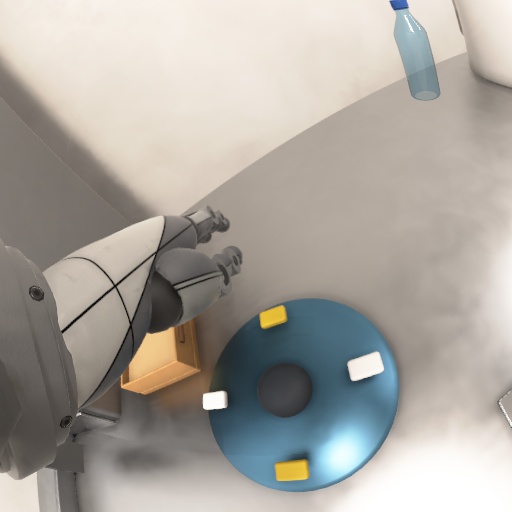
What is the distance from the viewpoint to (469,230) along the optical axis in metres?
0.216

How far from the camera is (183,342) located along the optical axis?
299 mm

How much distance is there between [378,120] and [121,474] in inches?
30.32

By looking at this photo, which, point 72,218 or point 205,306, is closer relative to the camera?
point 205,306

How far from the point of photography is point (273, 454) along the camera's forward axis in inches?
6.97

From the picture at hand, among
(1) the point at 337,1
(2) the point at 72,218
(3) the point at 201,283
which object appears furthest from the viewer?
(1) the point at 337,1

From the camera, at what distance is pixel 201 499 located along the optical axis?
7.47 inches

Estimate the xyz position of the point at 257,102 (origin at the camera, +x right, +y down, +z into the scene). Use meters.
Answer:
(0.005, -0.525, 0.761)

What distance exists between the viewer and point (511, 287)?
15.9 centimetres

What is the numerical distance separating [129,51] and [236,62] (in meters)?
0.346

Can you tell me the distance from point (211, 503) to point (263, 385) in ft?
0.562

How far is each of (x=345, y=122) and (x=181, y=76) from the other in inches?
21.23

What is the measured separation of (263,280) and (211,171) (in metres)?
0.674

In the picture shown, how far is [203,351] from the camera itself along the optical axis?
31.9 cm

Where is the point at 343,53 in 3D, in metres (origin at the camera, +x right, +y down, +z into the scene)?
(0.320, -0.740, 0.683)

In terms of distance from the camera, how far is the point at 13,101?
18.13 inches

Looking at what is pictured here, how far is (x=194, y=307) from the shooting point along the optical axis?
0.304 feet

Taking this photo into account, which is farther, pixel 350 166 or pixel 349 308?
pixel 350 166

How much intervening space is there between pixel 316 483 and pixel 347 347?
4.98 inches

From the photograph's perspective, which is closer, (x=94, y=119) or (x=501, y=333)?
(x=501, y=333)

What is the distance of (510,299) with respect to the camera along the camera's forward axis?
154 mm

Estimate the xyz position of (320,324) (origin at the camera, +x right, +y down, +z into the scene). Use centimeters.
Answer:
(6.2, 6.6, 23.4)

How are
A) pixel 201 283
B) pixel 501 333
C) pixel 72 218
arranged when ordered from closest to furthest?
1. pixel 201 283
2. pixel 501 333
3. pixel 72 218
